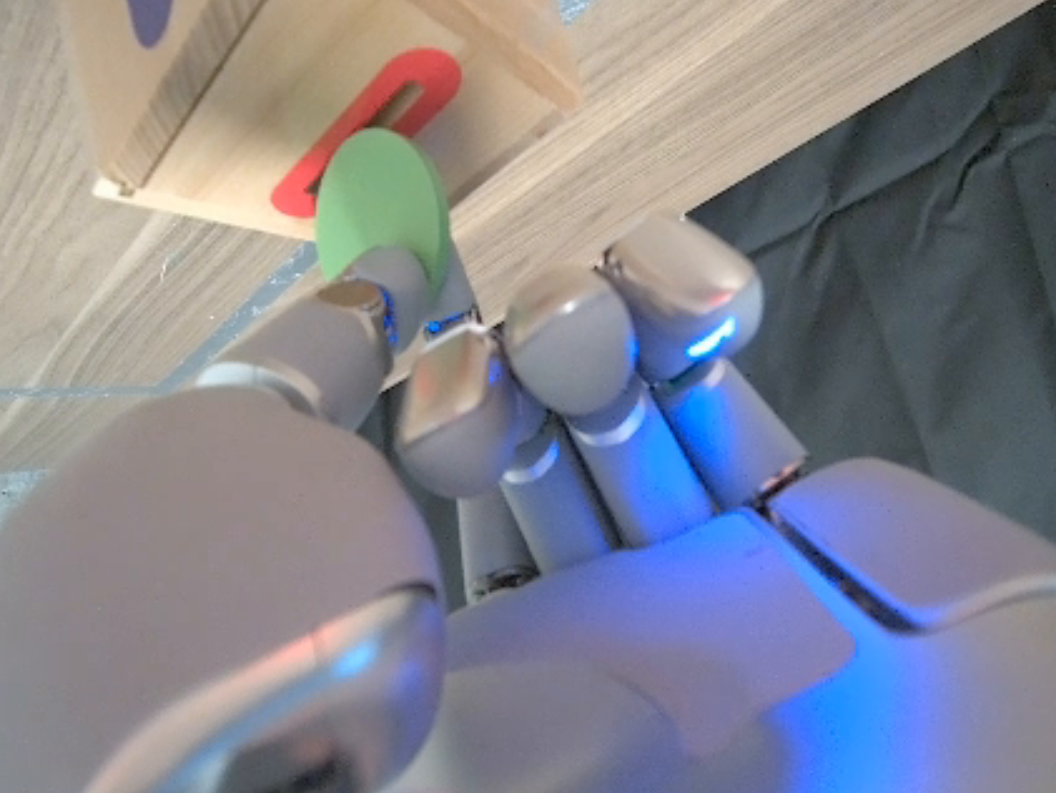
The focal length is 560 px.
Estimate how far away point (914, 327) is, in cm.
43.2
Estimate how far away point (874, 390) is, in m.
0.452
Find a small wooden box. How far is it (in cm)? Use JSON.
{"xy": [232, 51], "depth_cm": 10.8}
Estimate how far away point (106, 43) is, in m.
0.129
